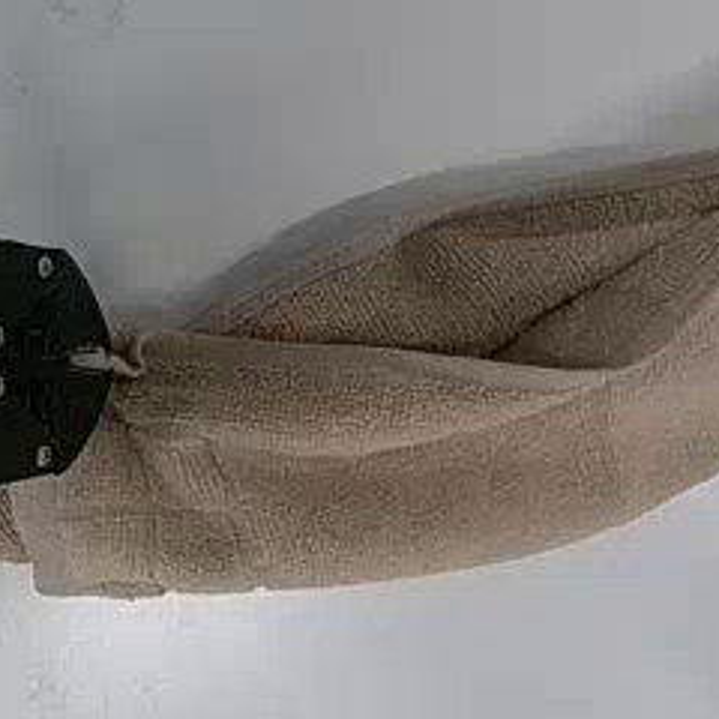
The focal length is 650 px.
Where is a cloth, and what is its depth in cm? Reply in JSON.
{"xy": [513, 363], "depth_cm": 21.7}
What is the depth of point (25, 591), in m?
0.245
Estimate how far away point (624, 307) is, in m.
0.222
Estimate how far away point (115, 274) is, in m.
0.216
